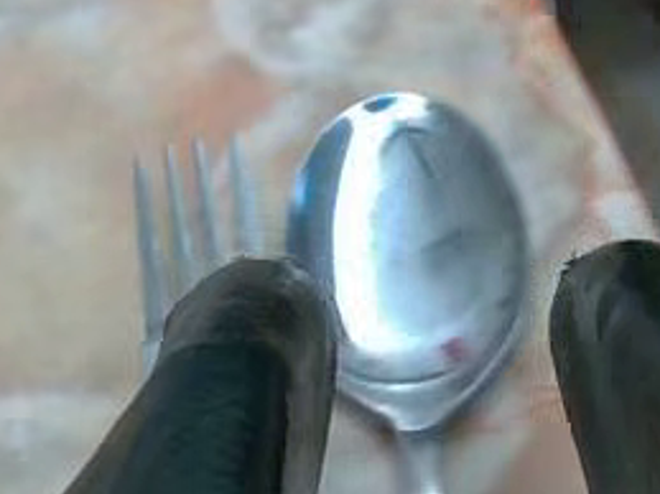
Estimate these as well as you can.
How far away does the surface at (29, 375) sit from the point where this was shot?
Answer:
18.8 centimeters
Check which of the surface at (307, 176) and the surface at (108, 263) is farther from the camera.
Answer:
The surface at (108, 263)
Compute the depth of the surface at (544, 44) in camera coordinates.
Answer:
21.2 centimeters
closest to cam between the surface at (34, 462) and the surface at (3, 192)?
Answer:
The surface at (34, 462)
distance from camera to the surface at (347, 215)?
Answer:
16.3 centimeters
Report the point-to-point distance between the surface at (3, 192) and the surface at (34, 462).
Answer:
7.3 centimeters
